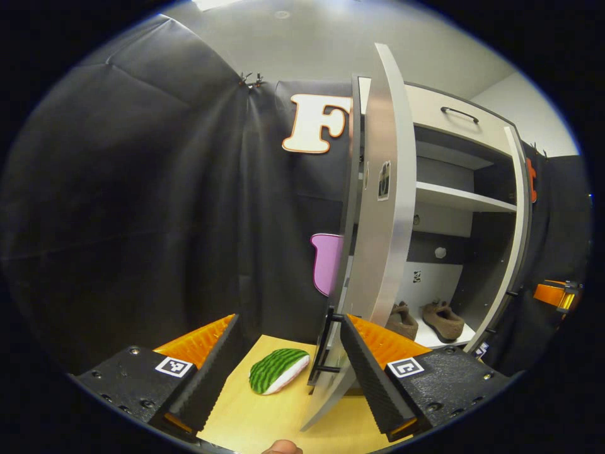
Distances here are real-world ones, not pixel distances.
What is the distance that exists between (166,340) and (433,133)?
0.89 metres

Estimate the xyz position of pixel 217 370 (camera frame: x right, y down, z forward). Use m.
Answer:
(-0.044, 0.087, 0.074)

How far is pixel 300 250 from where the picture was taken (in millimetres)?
760

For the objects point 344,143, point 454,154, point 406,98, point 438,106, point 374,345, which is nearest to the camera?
point 374,345

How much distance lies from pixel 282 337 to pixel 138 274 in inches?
29.00

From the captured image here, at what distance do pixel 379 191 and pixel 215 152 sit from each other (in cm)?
55.5

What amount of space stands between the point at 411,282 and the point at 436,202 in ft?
1.11

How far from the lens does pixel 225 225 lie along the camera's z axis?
66.6 centimetres

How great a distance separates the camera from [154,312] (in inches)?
13.67

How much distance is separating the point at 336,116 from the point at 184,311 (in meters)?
0.92

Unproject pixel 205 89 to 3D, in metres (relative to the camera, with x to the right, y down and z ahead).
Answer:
(-0.283, -0.473, 0.416)

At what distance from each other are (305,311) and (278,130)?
853 millimetres

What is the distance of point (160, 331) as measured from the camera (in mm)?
351

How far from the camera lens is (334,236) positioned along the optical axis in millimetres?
697

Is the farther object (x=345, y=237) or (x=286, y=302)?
(x=286, y=302)

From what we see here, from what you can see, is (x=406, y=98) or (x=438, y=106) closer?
(x=406, y=98)

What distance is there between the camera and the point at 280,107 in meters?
0.71

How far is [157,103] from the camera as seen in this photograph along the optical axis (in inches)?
10.93

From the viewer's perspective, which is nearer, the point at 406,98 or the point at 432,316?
the point at 406,98

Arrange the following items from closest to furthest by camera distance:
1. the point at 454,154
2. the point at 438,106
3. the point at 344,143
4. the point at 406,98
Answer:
the point at 406,98, the point at 438,106, the point at 454,154, the point at 344,143

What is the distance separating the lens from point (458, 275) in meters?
0.60

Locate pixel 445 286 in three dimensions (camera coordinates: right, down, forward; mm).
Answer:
(564, 260, 616)

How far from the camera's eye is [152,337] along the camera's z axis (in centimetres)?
32.2
